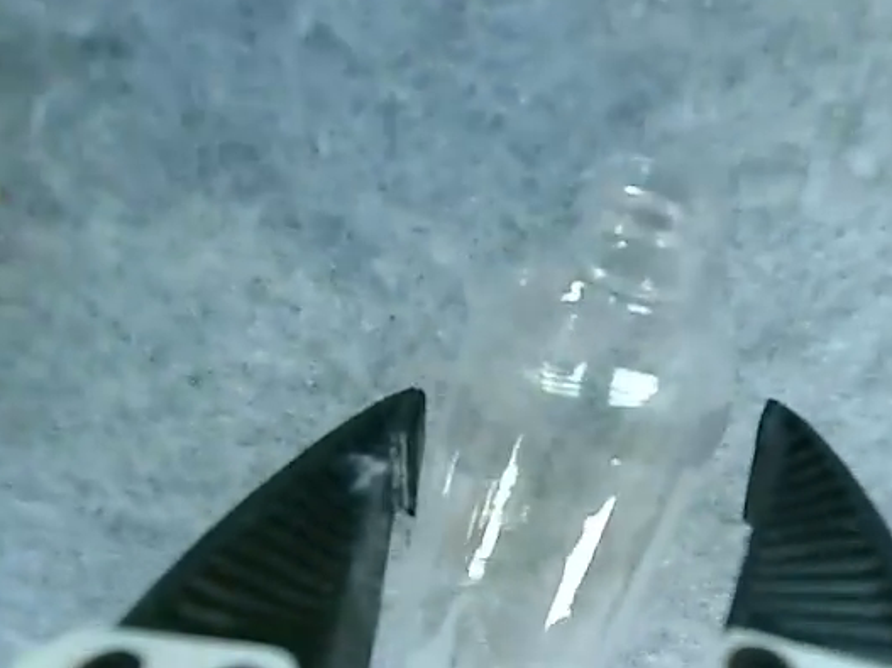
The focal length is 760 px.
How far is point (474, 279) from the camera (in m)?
0.13
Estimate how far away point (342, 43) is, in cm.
11.5
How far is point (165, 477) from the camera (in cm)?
16.8
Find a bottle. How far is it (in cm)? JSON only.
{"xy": [583, 416], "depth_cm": 14.1}
